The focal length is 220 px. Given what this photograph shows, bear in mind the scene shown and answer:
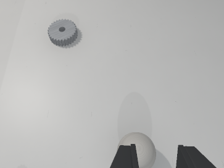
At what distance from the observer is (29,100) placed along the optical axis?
288 millimetres

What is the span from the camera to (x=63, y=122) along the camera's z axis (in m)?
0.274

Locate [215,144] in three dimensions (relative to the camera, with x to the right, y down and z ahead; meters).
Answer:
(0.120, 0.069, 0.260)

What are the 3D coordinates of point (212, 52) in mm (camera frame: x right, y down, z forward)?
(150, -48, 319)

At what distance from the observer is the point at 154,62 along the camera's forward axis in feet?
1.022

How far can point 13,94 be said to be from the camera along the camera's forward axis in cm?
29.2

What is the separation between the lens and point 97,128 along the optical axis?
0.887 feet

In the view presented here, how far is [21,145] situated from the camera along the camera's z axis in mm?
263

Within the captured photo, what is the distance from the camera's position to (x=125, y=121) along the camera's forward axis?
0.274m

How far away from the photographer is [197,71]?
304 millimetres

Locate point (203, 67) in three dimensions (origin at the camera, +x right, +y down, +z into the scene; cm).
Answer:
(13.1, -2.4, 30.7)

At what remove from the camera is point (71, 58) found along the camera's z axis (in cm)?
31.6
